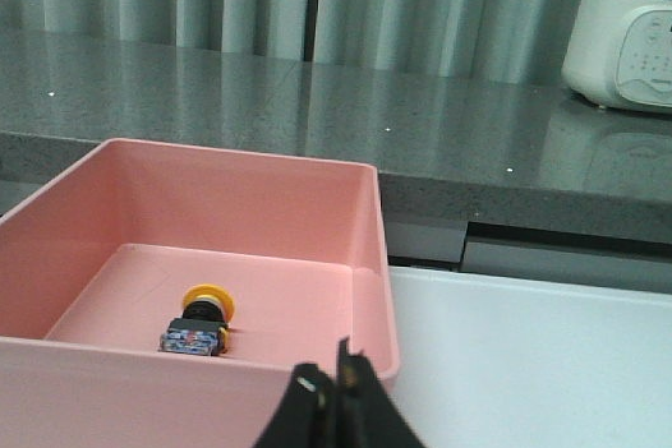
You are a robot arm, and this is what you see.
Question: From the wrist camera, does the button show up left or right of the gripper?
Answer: Left

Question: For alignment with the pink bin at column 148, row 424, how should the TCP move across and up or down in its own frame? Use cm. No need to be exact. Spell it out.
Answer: Left: nine centimetres, down: twelve centimetres

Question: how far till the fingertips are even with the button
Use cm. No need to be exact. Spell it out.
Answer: Twenty-nine centimetres

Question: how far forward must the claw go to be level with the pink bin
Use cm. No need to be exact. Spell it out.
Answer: Fifteen centimetres

